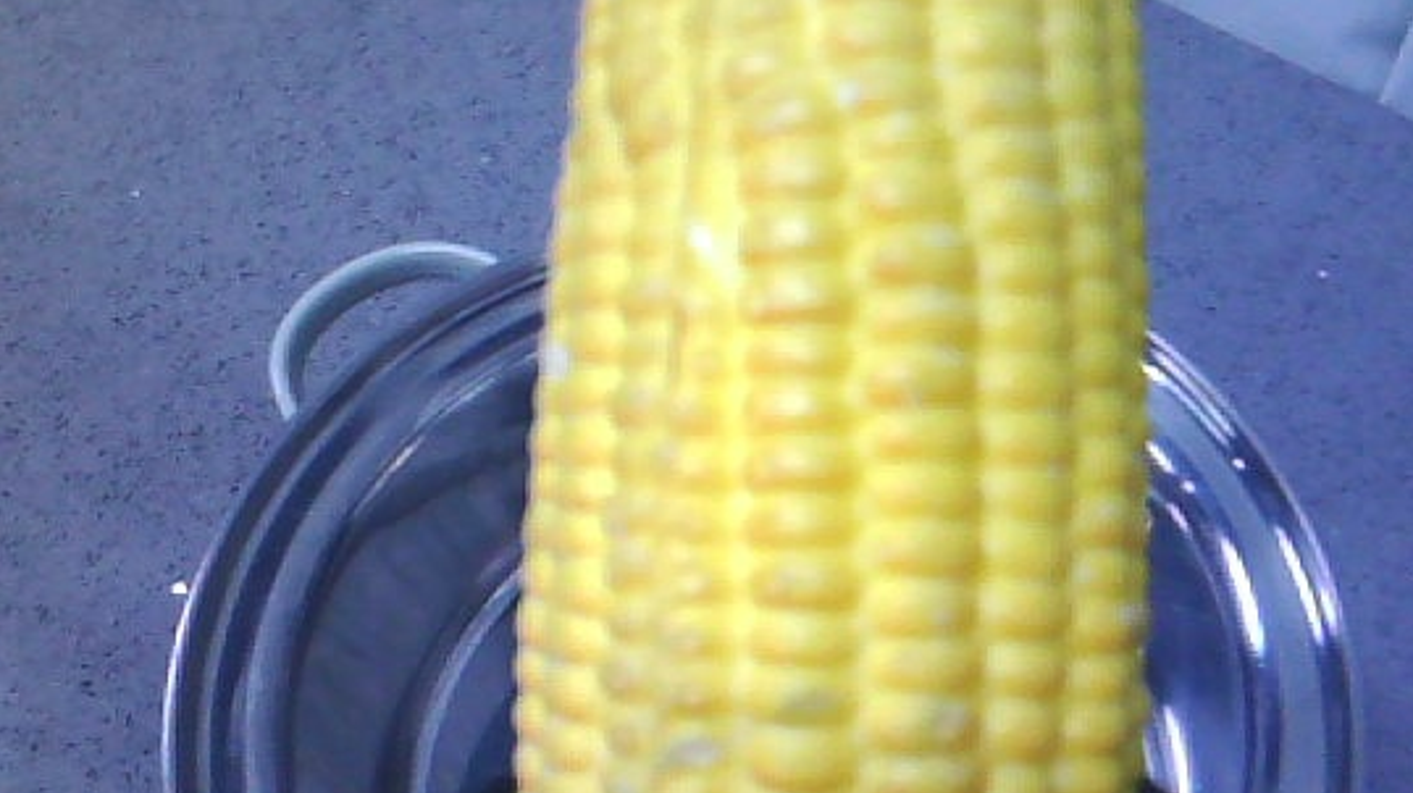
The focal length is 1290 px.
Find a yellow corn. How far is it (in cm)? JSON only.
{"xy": [836, 515], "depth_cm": 8.1}
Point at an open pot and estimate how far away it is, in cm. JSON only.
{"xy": [298, 673], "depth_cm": 27.3}
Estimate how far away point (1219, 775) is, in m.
0.260
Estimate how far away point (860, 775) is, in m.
0.079
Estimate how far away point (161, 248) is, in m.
0.503
